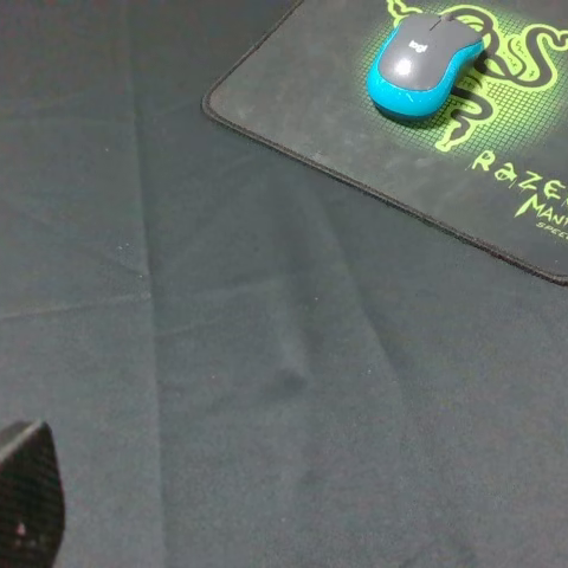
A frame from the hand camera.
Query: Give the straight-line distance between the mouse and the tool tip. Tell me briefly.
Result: Roughly 37.2 cm.
